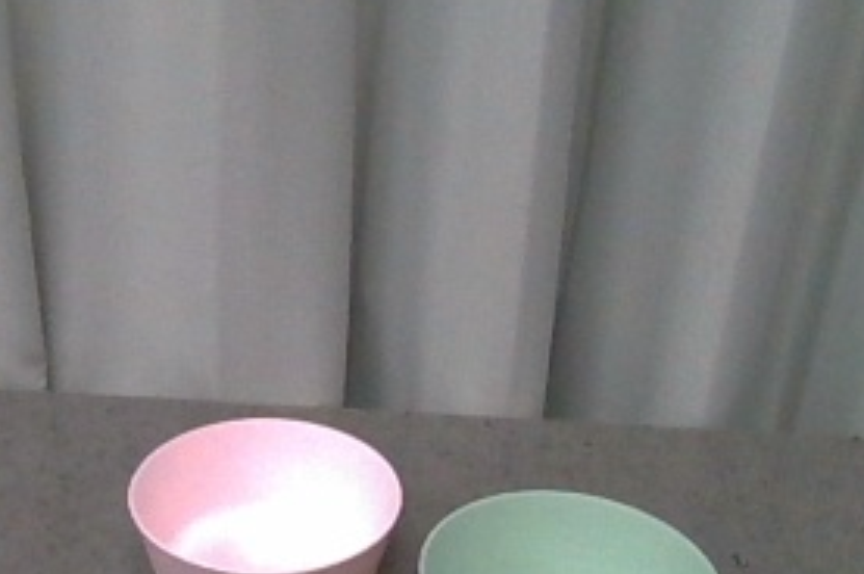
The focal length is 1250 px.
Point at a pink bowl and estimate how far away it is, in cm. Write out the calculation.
Location: (266, 516)
Edges: (138, 528), (391, 528)
Size in pixels = 391 - 138 = 253 px
Physical size: about 11.2 cm
Depth = focal length * physical size / size in pixels = 1250 * 11.2 / 253 = 55.3 cm
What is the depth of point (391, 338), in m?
0.706
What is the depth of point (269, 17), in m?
0.588
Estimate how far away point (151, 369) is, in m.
0.714
